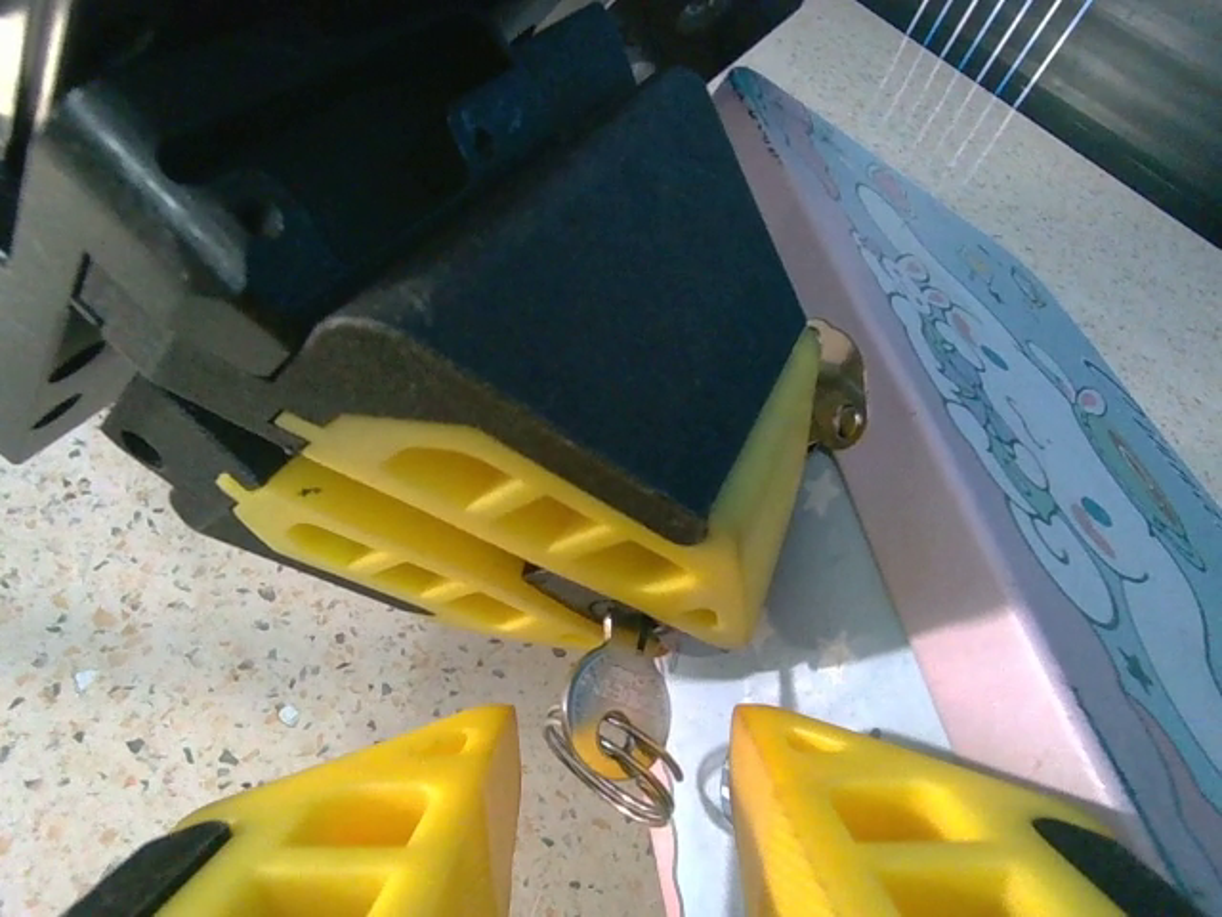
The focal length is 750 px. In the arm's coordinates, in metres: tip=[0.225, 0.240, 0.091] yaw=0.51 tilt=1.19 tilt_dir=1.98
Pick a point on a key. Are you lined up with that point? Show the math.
Key: at (613, 711)
Going straight down, the gripper lands at: (606, 767)
Error right in the picture ~ 0.000 m
Error up in the picture ~ 0.006 m
Picture right, in the arm's axes = (cos(yaw), sin(yaw)) = (cos(0.51), sin(0.51)) = (0.873, 0.488)
Picture up, in the arm's axes = (-sin(yaw), cos(yaw)) = (-0.488, 0.873)
Move = error right * picture right + error up * picture up = 0.000 * (0.873, 0.488) + 0.006 * (-0.488, 0.873) = (-0.003, 0.005) m
Target = tip + move = (0.225, 0.240) + (-0.003, 0.005) = (0.222, 0.245) m
Length of the move = sqrt((-0.003)**2 + 0.005**2) = 0.006 m
Lined up (within 0.02 m)? 0.006 < 0.02, so yes
